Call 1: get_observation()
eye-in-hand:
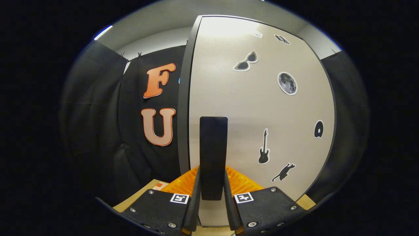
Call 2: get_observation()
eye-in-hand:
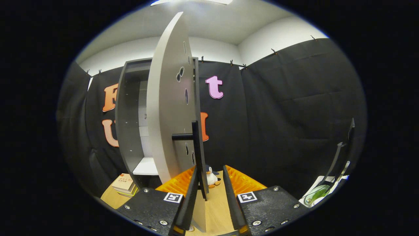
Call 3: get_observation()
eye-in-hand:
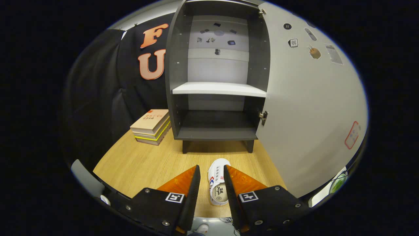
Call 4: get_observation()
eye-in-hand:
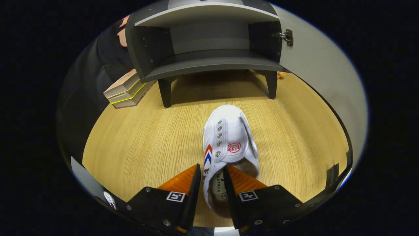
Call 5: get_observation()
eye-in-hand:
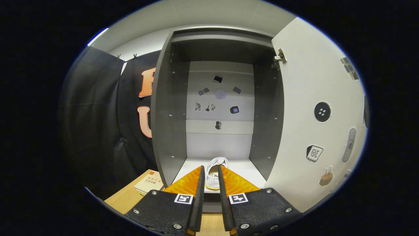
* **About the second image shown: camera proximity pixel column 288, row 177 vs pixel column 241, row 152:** Pixel column 288, row 177
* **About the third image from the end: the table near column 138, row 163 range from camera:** 36.9 cm
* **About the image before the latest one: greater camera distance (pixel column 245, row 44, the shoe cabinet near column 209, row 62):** Pixel column 245, row 44
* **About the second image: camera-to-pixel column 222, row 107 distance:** 105.1 cm
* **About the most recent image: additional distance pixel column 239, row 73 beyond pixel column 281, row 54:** 32.9 cm
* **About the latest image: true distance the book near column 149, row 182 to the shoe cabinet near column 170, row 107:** 55.1 cm
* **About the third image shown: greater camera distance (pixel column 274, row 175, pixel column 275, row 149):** Pixel column 274, row 175
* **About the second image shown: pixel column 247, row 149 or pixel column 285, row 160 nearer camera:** Pixel column 285, row 160
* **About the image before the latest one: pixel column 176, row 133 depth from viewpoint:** 22.8 cm
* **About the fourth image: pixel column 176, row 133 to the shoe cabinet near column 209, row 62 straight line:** 19.2 cm
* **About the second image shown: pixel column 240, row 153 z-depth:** 107.4 cm
